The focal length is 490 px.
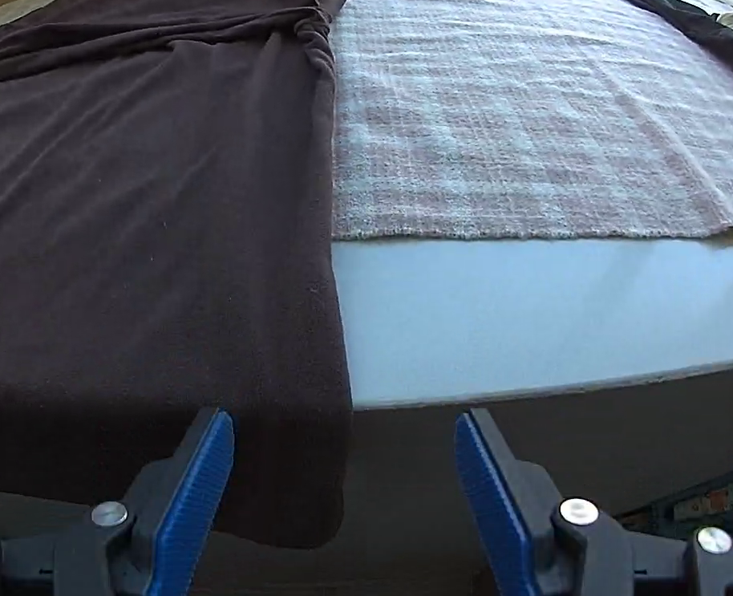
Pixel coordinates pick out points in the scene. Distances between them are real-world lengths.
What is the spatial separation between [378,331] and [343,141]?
12.1 cm

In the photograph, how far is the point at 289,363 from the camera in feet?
0.567

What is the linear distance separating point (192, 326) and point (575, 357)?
15.2cm

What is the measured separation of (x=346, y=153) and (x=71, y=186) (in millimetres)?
153

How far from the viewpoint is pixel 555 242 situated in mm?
222

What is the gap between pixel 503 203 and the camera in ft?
0.772

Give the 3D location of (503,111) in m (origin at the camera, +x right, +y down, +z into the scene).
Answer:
(0.088, -0.117, 0.289)

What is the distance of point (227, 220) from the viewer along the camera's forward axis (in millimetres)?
214

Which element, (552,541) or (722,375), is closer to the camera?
(552,541)

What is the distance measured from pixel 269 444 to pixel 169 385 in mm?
42

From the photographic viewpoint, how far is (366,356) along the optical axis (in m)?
0.182

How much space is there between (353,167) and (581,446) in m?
0.180

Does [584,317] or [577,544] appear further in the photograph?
[584,317]

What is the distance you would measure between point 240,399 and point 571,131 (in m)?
0.252

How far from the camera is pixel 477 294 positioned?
0.201 metres

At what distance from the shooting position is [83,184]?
0.758 ft

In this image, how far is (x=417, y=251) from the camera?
0.214 m

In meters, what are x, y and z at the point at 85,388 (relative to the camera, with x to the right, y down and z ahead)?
(-0.107, 0.036, 0.165)

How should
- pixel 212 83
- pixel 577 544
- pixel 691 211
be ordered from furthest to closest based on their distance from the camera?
1. pixel 212 83
2. pixel 691 211
3. pixel 577 544

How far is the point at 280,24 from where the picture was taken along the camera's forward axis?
33.6 cm

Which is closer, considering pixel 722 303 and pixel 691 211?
pixel 722 303

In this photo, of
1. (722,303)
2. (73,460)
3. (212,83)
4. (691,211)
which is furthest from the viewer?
(212,83)

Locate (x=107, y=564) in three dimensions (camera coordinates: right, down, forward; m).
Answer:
(-0.039, 0.041, 0.059)
